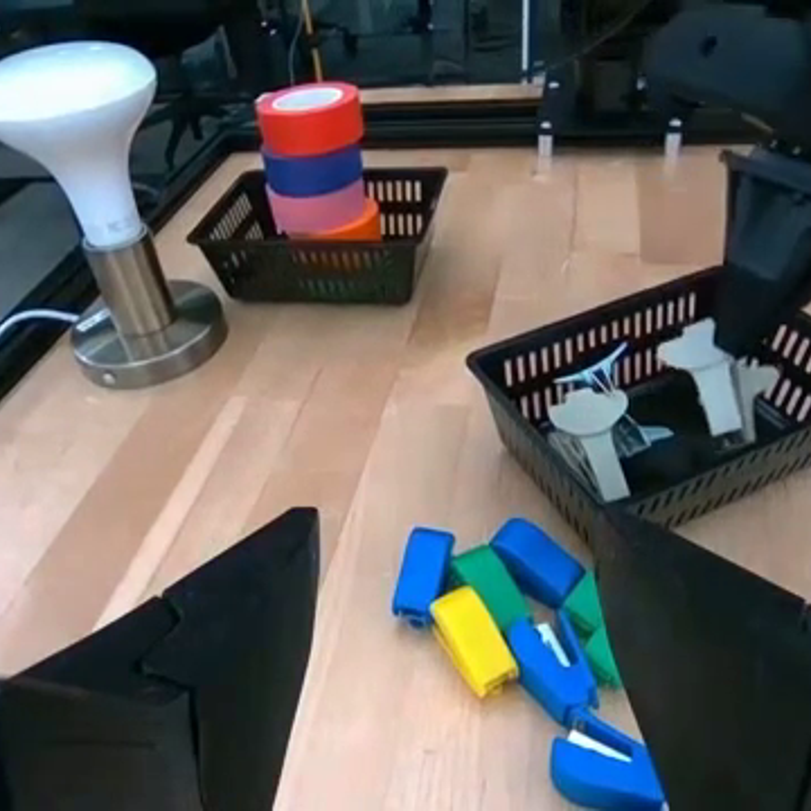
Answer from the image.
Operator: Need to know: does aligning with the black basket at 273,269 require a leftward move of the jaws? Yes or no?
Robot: yes
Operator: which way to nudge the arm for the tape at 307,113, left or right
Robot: left
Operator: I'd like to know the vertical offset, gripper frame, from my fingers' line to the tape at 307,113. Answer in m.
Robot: 0.076 up
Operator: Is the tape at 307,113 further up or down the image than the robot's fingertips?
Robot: up
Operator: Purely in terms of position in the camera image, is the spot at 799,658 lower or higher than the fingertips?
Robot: lower
